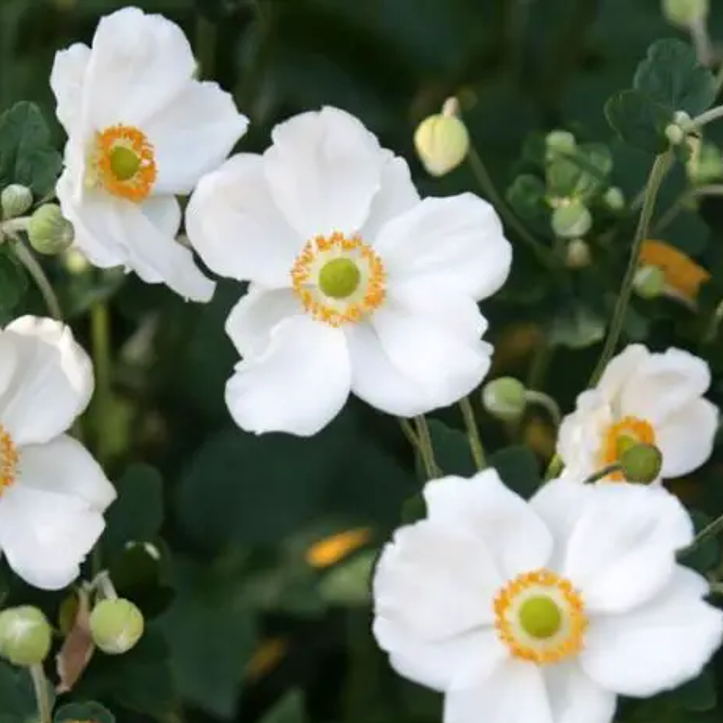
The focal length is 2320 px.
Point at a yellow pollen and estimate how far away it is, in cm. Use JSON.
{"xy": [339, 279], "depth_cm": 48.0}
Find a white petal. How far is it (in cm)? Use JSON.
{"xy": [656, 640], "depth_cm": 44.4}
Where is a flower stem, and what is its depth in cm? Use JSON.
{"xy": [632, 262], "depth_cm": 48.7}
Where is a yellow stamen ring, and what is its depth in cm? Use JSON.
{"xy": [541, 618], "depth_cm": 44.8}
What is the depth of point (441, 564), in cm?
44.8
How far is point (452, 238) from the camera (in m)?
0.473
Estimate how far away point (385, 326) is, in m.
0.481
